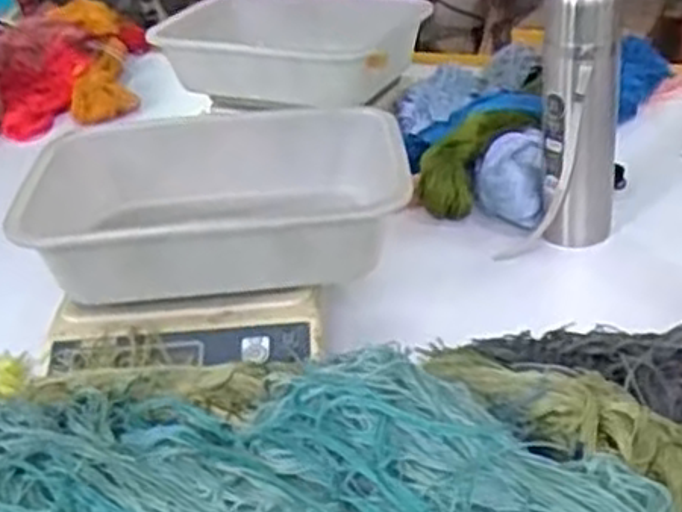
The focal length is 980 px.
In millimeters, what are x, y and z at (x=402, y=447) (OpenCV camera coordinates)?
(31, 96, 486)

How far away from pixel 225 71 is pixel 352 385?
623 mm

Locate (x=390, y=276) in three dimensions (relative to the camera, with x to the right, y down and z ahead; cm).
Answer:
(4.1, 1.7, 82.0)

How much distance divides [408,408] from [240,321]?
0.223m

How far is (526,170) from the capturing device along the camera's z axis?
34.52 inches

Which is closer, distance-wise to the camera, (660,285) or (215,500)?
(215,500)

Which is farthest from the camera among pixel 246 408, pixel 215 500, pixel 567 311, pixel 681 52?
pixel 681 52

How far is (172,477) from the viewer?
50.8 cm

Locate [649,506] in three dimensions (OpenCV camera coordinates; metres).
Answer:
(0.146, 0.118, 0.452)

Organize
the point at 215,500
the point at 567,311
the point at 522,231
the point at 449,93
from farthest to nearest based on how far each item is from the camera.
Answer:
the point at 449,93, the point at 522,231, the point at 567,311, the point at 215,500

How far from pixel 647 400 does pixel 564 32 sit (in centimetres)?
32.6

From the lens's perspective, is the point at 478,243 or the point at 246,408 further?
the point at 478,243

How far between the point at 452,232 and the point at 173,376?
0.345 meters

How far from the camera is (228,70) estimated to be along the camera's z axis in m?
1.061

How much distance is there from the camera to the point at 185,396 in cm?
59.6

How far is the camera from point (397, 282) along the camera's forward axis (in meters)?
0.816

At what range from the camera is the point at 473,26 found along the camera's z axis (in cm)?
256.0

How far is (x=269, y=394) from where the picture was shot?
1.923ft

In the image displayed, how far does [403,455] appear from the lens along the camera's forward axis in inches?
19.04

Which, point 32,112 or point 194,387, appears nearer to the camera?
point 194,387

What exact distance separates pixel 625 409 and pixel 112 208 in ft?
1.445

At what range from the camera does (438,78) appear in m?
1.125

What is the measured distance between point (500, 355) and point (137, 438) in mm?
271
